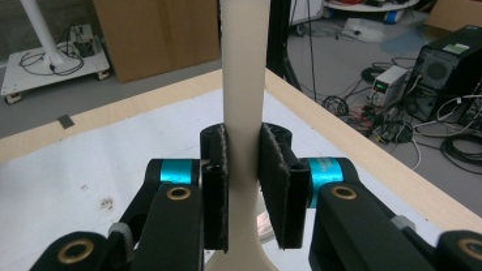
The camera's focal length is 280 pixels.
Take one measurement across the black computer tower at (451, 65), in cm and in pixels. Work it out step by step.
True span ≈ 48.0 cm
Edges: (431, 118), (466, 26)
Span in pixels = √((466 - 431)² + (118 - 26)²) = 98 px
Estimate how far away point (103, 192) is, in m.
0.400
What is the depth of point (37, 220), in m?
0.371
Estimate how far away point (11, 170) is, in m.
0.448
